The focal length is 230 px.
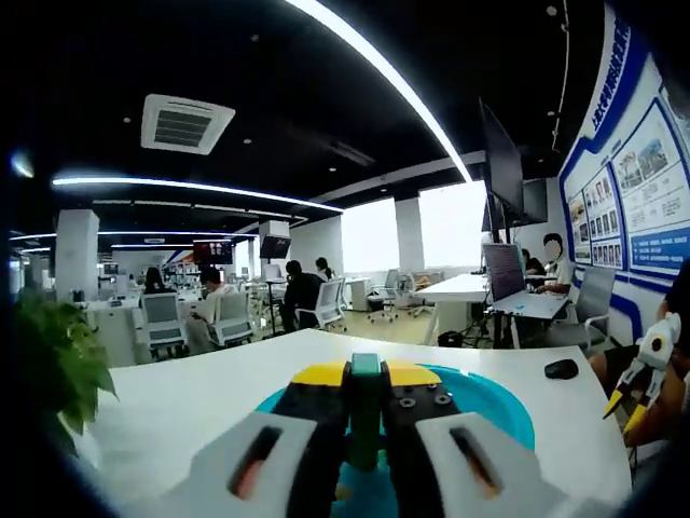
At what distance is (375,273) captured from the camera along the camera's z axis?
5437 millimetres

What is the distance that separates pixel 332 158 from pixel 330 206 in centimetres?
210.2

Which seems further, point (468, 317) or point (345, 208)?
point (345, 208)

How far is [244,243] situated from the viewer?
5.329m

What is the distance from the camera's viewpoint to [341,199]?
5478mm

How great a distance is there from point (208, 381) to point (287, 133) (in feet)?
9.853

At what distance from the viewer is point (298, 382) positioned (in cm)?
8.6

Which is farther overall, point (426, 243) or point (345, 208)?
point (345, 208)

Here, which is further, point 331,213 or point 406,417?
point 331,213

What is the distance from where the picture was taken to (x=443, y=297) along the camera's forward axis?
198.6cm

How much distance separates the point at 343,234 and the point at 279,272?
9.485ft

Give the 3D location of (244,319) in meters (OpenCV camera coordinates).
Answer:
(-1.268, 0.636, 2.176)

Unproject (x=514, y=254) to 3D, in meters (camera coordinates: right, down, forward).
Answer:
(0.722, -0.034, 0.883)

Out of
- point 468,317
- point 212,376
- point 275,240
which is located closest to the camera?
point 212,376

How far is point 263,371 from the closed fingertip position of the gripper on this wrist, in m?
0.619

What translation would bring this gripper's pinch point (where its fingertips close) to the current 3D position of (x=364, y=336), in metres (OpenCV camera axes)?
(0.066, 1.037, 3.058)

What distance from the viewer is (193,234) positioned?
16.161 ft

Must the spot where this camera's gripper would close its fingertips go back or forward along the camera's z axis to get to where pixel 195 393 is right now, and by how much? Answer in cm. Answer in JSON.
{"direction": "forward", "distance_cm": 27.0}

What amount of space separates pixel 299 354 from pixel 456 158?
3294mm

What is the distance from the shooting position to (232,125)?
6.770 ft

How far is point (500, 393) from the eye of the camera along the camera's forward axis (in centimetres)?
12.9

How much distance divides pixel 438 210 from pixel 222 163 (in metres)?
4.288

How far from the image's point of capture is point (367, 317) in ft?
14.096

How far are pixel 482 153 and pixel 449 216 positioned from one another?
166.6cm

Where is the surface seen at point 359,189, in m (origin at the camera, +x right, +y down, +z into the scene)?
(-0.023, -1.535, 4.662)

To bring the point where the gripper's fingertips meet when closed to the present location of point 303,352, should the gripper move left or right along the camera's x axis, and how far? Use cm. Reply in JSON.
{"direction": "left", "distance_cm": 20.6}

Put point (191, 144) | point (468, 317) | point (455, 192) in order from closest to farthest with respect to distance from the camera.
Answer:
point (191, 144)
point (468, 317)
point (455, 192)
